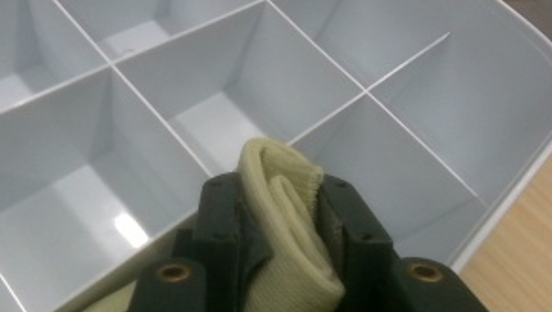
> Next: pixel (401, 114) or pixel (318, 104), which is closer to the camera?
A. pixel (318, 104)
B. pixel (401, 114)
A. pixel (318, 104)
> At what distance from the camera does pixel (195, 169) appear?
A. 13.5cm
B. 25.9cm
A. 13.5cm
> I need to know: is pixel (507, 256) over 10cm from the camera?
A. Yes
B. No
A. Yes
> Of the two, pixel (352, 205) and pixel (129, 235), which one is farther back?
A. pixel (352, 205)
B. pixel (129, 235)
B. pixel (129, 235)
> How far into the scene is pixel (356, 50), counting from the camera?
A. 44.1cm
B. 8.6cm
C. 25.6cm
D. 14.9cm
C. 25.6cm
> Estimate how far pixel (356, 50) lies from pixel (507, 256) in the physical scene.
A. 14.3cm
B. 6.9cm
A. 14.3cm
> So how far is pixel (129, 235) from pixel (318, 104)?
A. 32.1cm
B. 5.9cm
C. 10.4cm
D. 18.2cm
C. 10.4cm
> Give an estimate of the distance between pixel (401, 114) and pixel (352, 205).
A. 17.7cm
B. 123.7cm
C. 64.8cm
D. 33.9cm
A. 17.7cm
